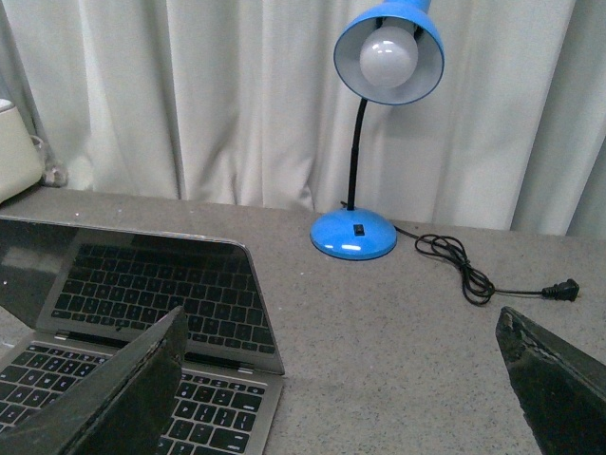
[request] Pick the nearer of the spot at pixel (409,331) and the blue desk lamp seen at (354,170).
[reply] The spot at pixel (409,331)
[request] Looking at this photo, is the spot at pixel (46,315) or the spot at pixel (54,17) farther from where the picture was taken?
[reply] The spot at pixel (54,17)
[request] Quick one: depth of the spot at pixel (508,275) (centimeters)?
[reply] 53.5 centimetres
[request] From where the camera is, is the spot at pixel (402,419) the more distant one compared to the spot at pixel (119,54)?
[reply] No
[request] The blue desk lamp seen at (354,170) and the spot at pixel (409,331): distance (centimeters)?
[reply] 27.1 centimetres
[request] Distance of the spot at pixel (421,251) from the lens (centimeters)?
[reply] 58.4 centimetres
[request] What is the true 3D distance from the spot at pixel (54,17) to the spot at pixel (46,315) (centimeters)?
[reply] 56.5 centimetres
